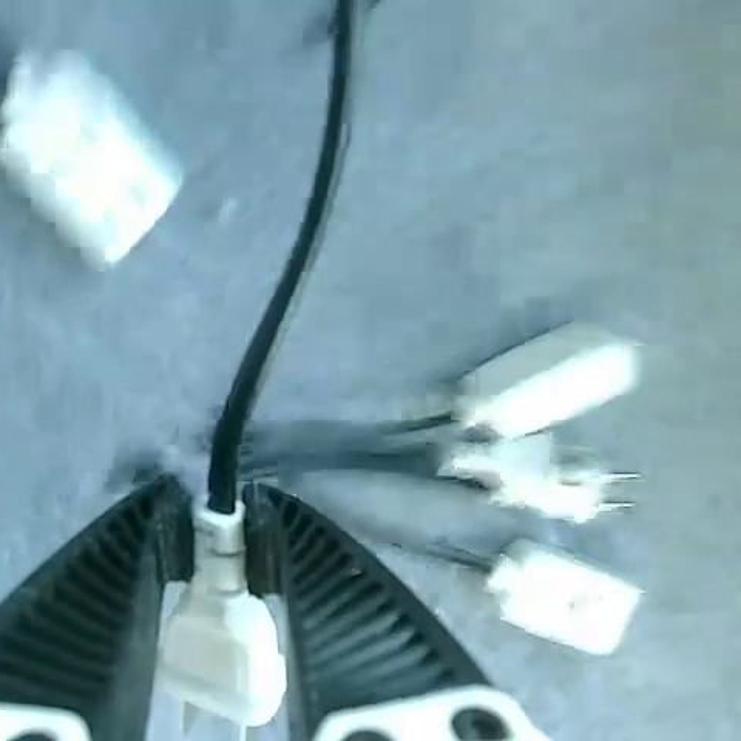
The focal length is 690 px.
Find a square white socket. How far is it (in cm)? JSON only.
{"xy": [562, 593], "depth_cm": 26.6}
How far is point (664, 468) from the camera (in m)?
0.283
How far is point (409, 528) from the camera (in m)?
0.271
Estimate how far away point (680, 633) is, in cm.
30.3
